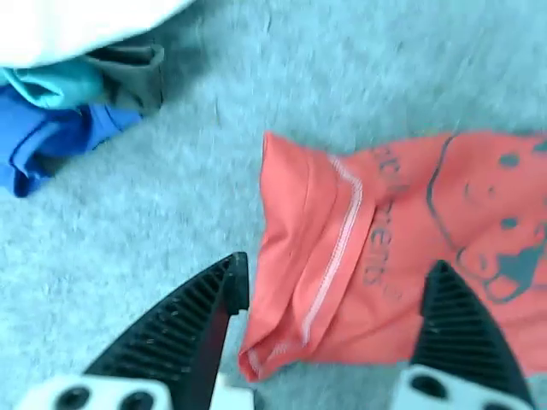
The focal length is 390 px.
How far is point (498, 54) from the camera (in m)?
0.267
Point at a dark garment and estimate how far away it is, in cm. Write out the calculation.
Position in the image: (130, 68)
Opposite edges: (123, 45), (123, 108)
Size in pixels = 108 - 45 = 63 px
Physical size ≈ 3.5 cm
Distance = focal length × physical size / size in pixels = 390 × 3.5 / 63 = 21.7 cm
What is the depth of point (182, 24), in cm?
25.7
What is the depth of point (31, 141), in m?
0.214
